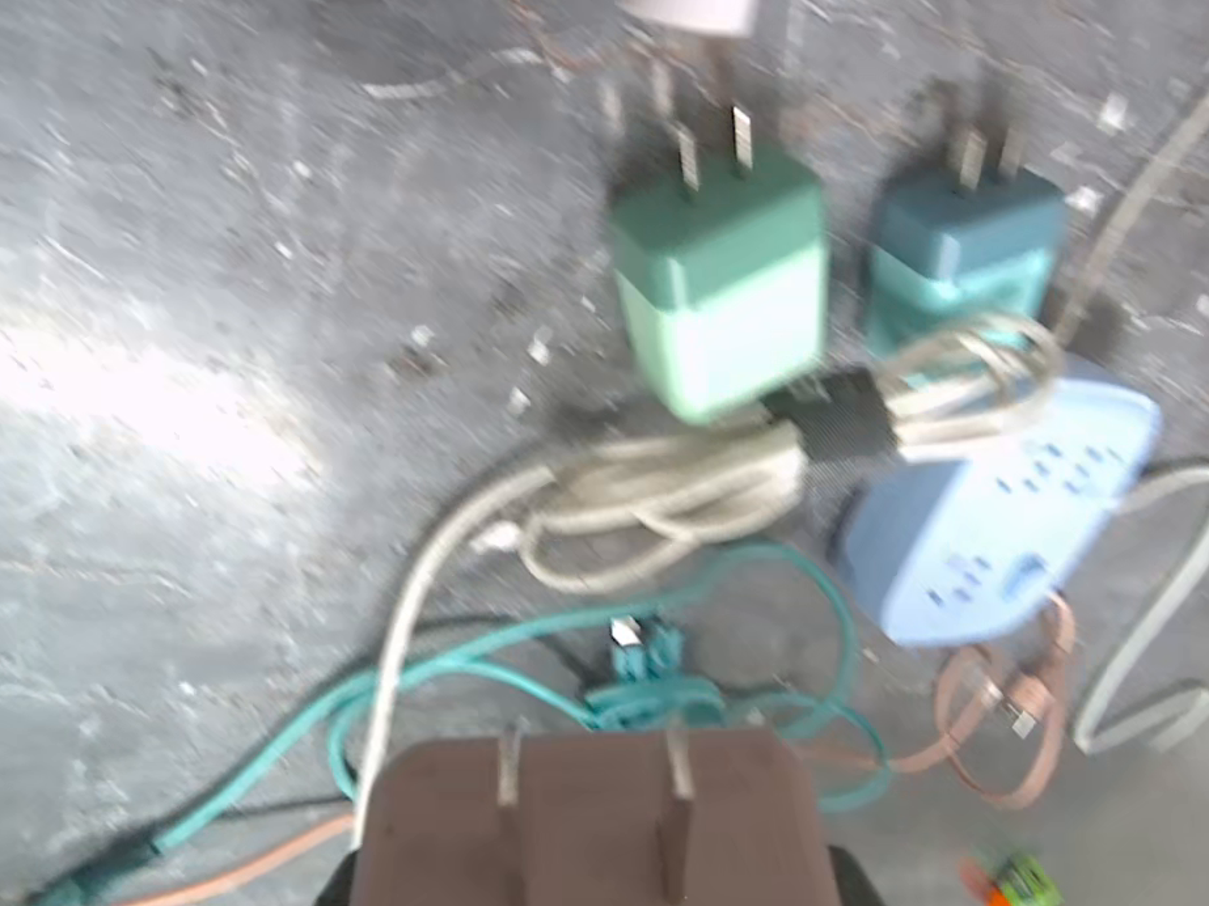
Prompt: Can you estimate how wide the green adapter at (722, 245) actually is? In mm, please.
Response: I'd put it at 44 millimeters.

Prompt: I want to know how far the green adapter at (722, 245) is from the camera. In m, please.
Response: Roughly 0.175 meters from the viewpoint.

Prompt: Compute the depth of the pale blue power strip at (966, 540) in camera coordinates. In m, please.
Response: The pale blue power strip at (966, 540) sits about 0.273 meters away.

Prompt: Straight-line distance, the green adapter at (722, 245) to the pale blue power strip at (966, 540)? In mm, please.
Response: It's about 149 millimeters.

